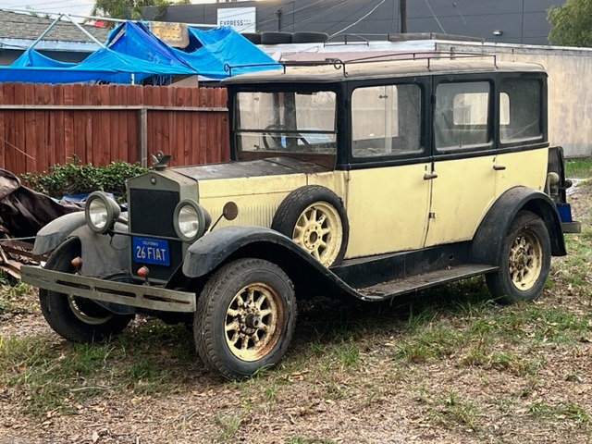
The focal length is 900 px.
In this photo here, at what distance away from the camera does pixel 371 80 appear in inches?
253

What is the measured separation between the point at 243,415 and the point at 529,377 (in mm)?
1807

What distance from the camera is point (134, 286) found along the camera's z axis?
545 cm

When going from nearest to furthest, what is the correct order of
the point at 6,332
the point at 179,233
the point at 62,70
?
the point at 179,233, the point at 6,332, the point at 62,70

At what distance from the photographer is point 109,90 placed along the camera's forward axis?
38.8ft

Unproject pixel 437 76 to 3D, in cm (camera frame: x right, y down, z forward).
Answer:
(108, -111, 684)

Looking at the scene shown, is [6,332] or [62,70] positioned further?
[62,70]

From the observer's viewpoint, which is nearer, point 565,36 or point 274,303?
point 274,303

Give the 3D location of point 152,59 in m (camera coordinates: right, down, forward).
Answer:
(-2.46, -2.78, 15.34)

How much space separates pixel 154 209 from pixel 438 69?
2500 millimetres

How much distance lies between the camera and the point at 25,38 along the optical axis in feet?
76.5

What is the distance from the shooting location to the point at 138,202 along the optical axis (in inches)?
236

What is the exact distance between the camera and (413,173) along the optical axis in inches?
265

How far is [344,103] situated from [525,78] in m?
2.11

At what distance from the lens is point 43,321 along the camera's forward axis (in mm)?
7203

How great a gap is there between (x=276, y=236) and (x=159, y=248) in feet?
2.76

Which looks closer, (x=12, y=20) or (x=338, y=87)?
(x=338, y=87)

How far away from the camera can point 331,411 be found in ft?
16.4

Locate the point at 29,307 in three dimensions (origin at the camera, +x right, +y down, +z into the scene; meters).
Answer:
(-2.25, 0.72, 7.56)

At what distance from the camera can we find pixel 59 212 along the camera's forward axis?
8664 mm

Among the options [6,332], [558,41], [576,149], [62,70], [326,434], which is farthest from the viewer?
[558,41]

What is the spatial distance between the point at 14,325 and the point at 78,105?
498 centimetres

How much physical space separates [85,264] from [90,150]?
5.83 metres
